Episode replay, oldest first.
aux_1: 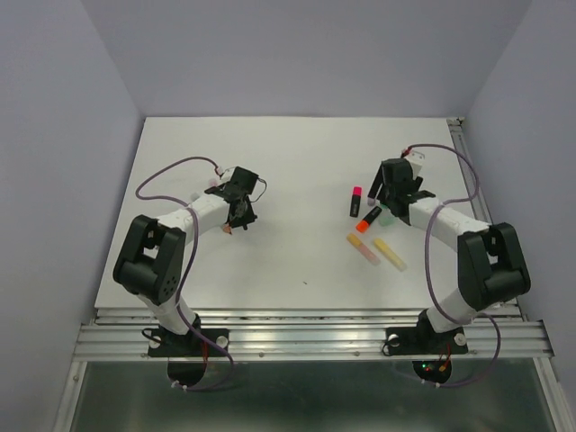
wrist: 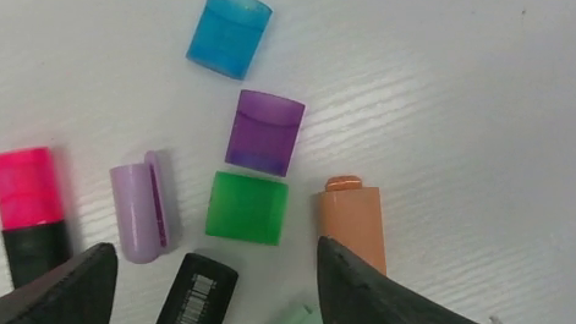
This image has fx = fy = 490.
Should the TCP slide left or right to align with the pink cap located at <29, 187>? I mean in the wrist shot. left
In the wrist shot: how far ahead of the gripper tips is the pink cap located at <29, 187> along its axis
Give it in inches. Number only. 1.9
